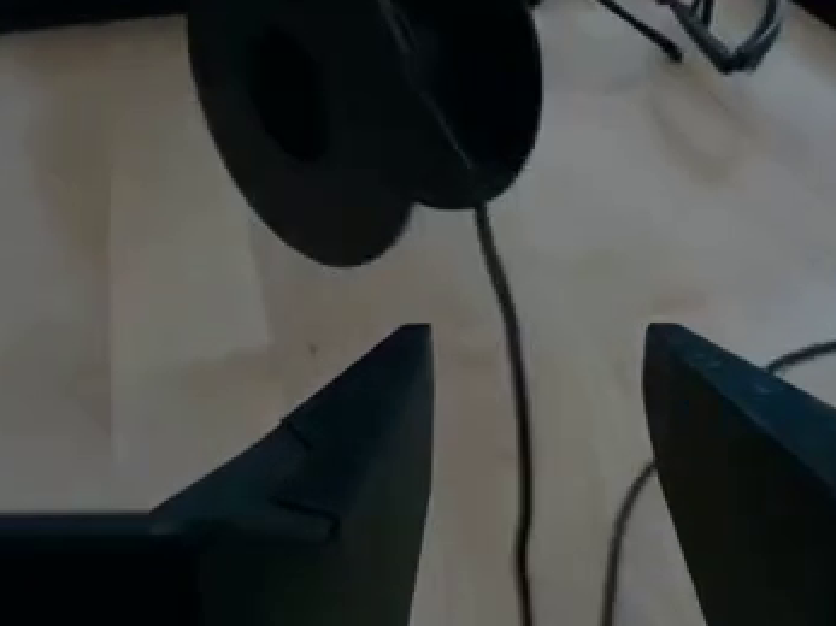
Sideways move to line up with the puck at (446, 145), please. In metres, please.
left: 0.013 m

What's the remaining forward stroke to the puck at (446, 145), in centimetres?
4.0 cm

